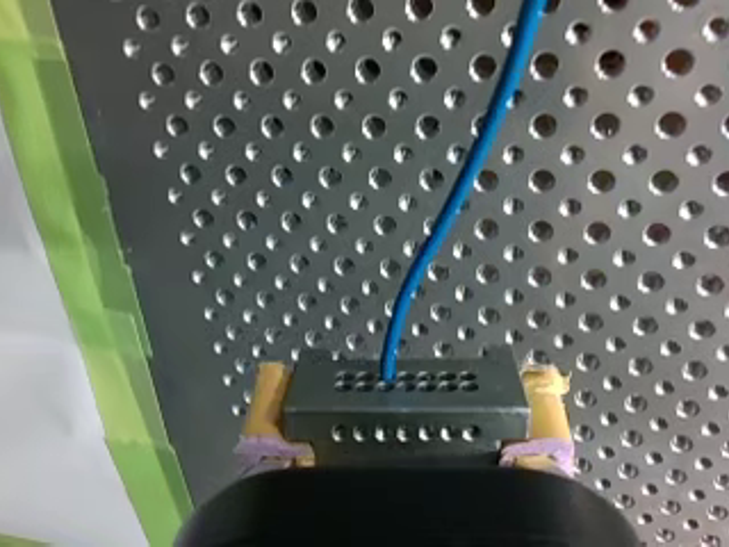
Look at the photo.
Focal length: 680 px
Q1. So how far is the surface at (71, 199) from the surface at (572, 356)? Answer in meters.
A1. That's roughly 0.23 m.

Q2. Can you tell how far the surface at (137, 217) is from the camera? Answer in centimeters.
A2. It's about 30 cm away.

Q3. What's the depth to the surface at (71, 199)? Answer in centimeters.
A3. 31 cm.

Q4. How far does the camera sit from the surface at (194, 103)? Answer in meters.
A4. 0.27 m from the camera.

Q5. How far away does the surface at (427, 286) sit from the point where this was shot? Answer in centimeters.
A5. 28 cm, roughly.

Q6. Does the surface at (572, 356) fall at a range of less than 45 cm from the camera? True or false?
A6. true

